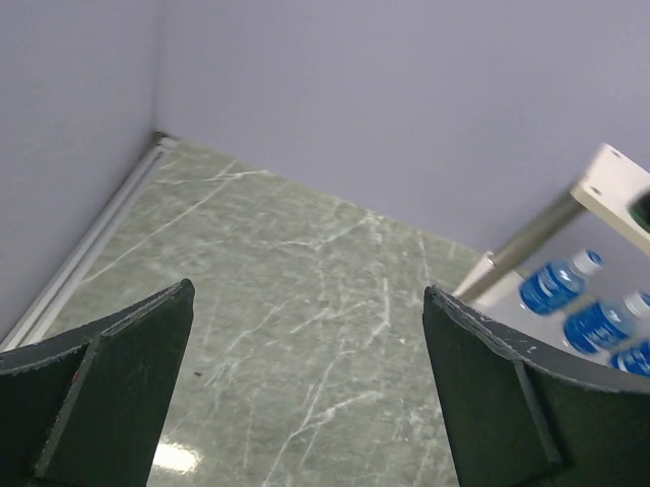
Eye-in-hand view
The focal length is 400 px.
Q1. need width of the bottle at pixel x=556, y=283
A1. 6.1 centimetres.

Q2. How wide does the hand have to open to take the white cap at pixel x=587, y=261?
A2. 3.3 centimetres.

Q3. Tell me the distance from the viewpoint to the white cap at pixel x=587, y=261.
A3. 53.2 centimetres.

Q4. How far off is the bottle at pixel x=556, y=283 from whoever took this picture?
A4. 56.1 centimetres.

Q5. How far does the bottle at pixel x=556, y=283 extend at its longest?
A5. 12.0 centimetres.

